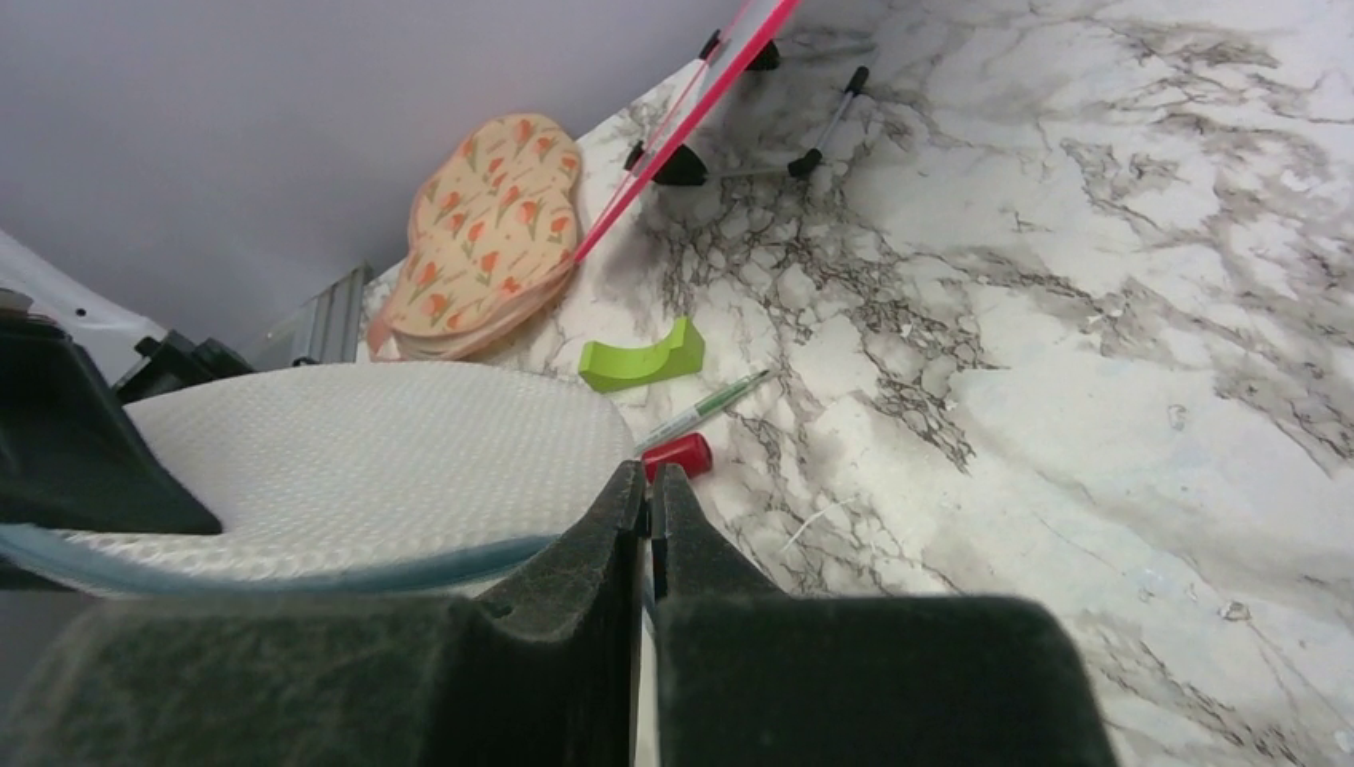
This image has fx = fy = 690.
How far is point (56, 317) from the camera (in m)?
0.42
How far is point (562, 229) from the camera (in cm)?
55.4
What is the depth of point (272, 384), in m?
0.20
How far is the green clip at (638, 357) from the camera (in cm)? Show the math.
Physical size ≈ 8.1 cm
Edges: (578, 372), (704, 341)
Size in the image = √((704 - 578)² + (372 - 341)²) = 130 px
Depth = focal length × physical size / size in the image = 690 × 8.1 / 130 = 43.0 cm
